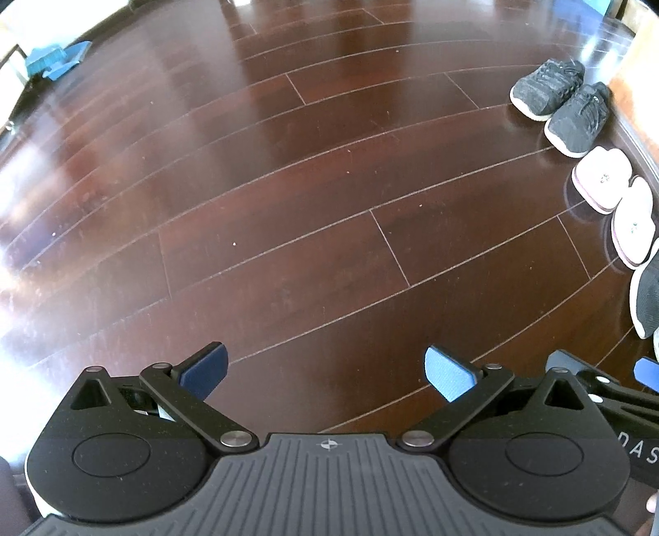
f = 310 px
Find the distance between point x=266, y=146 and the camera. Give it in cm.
roughly 45.7 cm
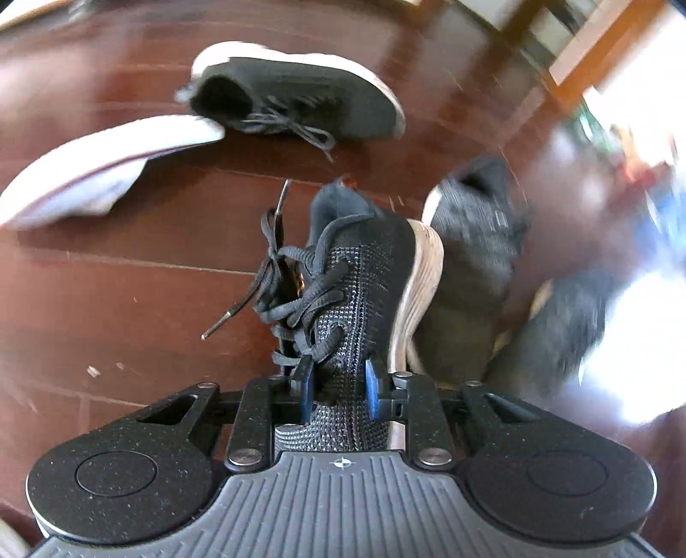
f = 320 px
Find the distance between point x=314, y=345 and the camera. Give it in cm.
roughly 15.6 cm
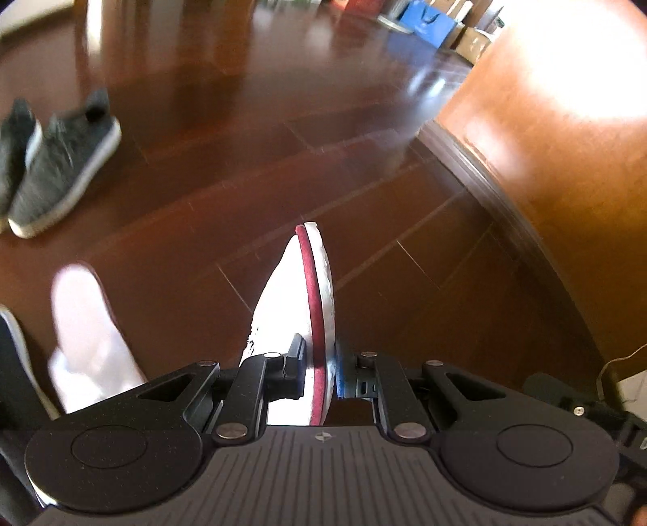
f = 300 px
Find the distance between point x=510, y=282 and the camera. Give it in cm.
roughly 58.0 cm
